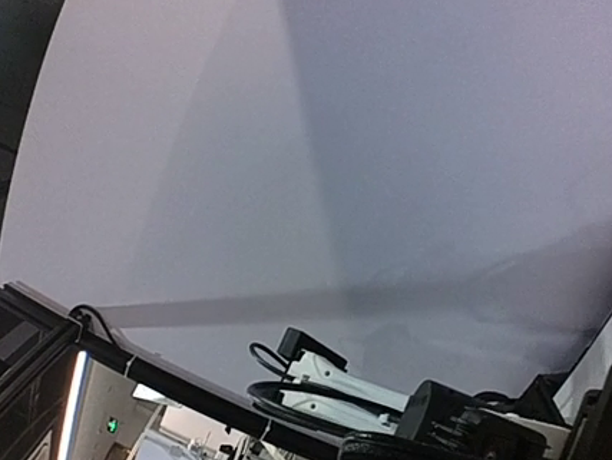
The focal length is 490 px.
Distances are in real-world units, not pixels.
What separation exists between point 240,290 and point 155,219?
0.165 m

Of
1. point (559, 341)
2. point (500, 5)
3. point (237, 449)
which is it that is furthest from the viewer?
point (237, 449)

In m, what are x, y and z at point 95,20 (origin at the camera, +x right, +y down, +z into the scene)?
(-0.309, -0.307, 0.632)

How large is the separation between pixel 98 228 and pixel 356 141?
0.416 meters

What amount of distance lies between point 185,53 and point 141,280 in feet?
1.147

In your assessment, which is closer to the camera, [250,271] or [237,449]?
[250,271]

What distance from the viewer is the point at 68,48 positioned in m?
0.647

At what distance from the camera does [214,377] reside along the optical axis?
2.564 ft

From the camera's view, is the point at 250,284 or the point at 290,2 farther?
the point at 250,284

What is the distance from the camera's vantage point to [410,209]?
0.666 metres

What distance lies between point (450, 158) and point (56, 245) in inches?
24.69

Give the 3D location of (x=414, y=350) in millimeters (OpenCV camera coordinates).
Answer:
(168, 185, 728)

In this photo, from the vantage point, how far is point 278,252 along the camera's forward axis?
2.314 feet

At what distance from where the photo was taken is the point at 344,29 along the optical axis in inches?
23.84

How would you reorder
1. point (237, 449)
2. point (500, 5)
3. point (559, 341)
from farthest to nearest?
point (237, 449) → point (559, 341) → point (500, 5)

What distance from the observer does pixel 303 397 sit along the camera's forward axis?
1.472 ft

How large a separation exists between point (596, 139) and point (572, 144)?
4.1cm

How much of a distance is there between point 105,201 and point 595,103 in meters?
0.734

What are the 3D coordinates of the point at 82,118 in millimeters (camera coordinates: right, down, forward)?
(-336, -171, 676)

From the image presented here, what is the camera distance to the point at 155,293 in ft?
2.452

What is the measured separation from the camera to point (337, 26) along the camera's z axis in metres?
0.606

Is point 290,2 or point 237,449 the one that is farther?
point 237,449

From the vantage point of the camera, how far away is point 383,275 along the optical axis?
0.698 m
